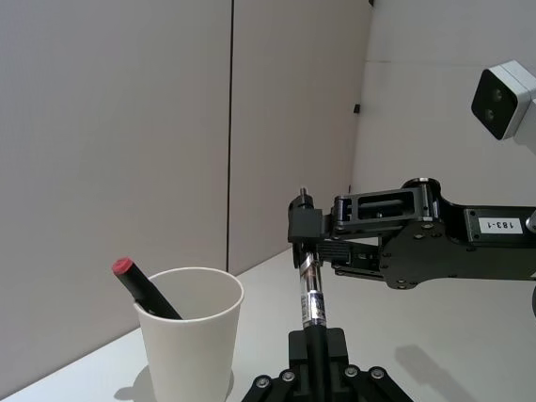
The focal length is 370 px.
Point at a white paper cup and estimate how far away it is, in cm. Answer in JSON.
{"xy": [191, 348], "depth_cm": 28.0}
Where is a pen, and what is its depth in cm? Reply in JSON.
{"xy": [149, 297], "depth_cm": 28.3}
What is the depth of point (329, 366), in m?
0.151
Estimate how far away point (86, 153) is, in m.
0.332
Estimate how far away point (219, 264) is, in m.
0.528
